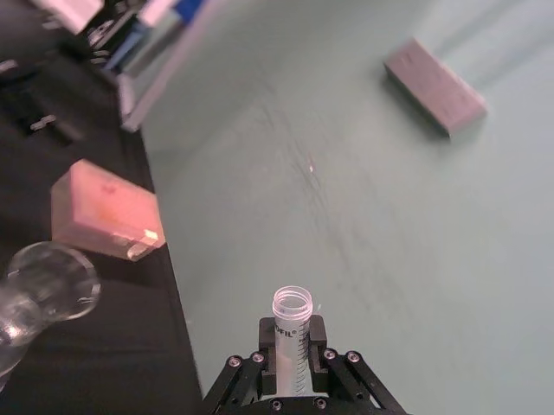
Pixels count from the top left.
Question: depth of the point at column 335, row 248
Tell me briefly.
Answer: Roughly 758 mm from the viewpoint.

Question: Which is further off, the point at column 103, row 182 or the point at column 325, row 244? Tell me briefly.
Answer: The point at column 325, row 244 sits farther back.

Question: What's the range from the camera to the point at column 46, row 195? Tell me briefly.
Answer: 387 mm, roughly.

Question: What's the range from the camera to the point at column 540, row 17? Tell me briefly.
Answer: Maybe 703 mm.

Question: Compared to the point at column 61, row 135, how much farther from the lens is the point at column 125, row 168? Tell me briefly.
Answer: by 259 mm

